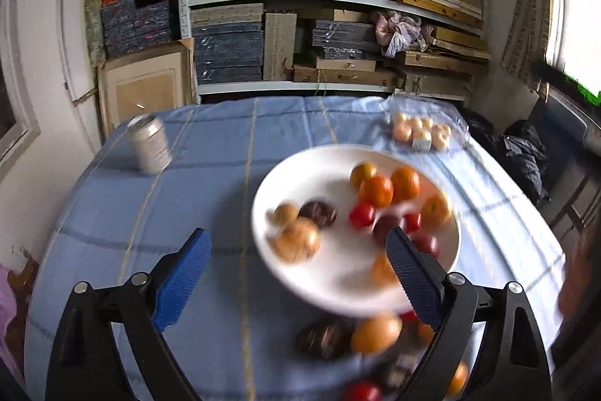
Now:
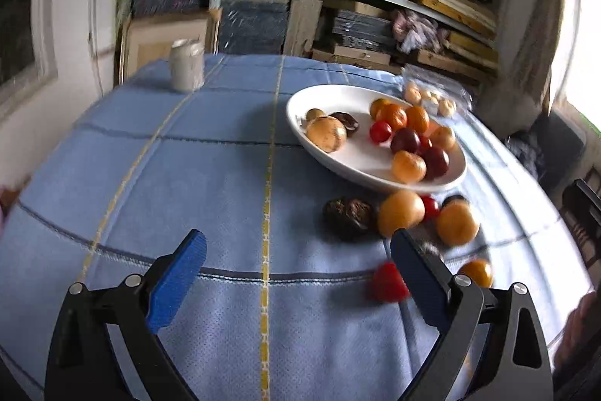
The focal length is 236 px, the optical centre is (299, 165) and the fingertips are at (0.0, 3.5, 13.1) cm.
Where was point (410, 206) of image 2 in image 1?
[385, 332]
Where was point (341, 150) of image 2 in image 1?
[316, 257]
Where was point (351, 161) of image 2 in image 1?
[327, 267]
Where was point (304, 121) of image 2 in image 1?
[275, 219]
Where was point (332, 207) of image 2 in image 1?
[304, 342]
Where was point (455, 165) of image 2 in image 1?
[447, 247]
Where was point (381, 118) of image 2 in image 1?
[363, 196]
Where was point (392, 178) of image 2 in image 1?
[371, 287]
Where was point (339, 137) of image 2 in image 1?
[311, 247]
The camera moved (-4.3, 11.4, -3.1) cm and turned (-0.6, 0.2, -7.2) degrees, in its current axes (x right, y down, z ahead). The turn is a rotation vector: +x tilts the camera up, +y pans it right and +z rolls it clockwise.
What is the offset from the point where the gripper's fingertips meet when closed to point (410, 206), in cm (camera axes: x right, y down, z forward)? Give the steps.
Match in image 1: (385, 332)
Lens distortion: too large to triangulate
Depth: about 18.4 cm
Right of the camera: about 9.5 cm
Down from the camera: about 3.5 cm
From the fingertips = (right, down, depth) - fingertips = (9.5, 3.5, 18.4) - (0.0, 3.5, 13.1) = (9.5, 0.0, 5.3) cm
Between the fingers? no
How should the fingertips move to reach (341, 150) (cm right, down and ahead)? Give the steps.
Match in image 1: (316, 257)
Lens distortion: small
Without the rotation = (316, 257) rotated by (0.6, -0.2, 7.2) degrees = (304, 256)
Disparity in y = 256 - 150 = 106 px
Pixels from centre = 256 - 165 = 91 px
Depth = (focal length * move down - pixels from centre * move ahead) / disparity = (236 * 11.4 - 91 * (-3.1)) / 106 = (2690.4 - (-282.1)) / 106 = 2972.5 / 106 = 28.0 cm
Right of the camera = (x - centre x) * depth / focal length = (341 - 299) * 28.0 / 236 = 5.0 cm
Down from the camera = (y - centre y) * depth / focal length = (150 - 165) * 28.0 / 236 = -1.8 cm
From the fingertips = (right, down, depth) - fingertips = (5.0, -1.8, 28.0) - (0.0, 3.5, 13.1) = (5.0, -5.3, 14.9) cm
Between the fingers? no
